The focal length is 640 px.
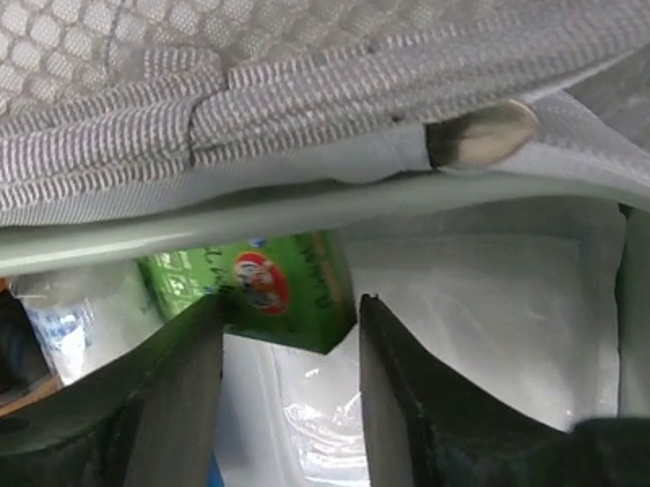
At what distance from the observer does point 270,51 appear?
0.234ft

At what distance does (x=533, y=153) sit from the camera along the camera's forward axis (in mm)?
80

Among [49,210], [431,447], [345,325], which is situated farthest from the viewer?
[345,325]

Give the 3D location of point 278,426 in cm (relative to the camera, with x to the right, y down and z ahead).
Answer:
(-1.3, 5.0, 17.7)

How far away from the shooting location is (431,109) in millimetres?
69

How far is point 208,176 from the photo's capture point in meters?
0.083

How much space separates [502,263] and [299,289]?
0.048m

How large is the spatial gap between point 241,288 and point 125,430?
6.7 cm

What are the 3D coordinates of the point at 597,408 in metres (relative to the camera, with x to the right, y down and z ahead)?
(0.067, 0.041, 0.159)

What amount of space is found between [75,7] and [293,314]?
81 millimetres

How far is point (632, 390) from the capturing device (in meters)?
0.154

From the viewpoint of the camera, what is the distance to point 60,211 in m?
0.090

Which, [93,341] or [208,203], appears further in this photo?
[93,341]

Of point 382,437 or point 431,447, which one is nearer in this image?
point 431,447

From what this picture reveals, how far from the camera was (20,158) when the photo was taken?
7.4cm

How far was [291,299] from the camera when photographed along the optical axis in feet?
0.445
